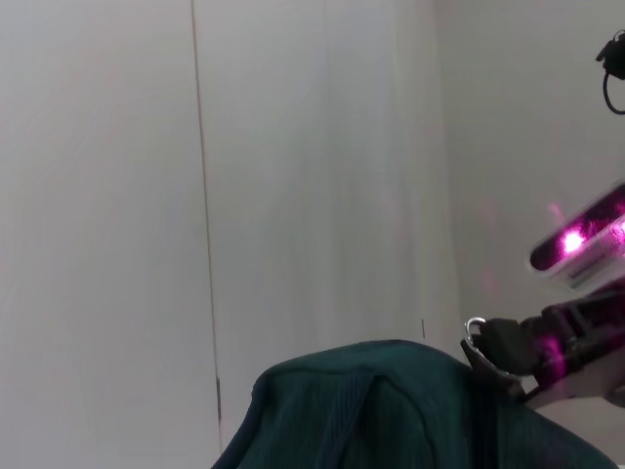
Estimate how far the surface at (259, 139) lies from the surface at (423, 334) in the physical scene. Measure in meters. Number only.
0.704
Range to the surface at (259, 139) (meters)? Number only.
0.743
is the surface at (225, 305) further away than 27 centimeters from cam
yes
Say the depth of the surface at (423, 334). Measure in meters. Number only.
1.281
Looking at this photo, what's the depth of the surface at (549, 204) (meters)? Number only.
1.548
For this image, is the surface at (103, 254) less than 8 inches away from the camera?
no
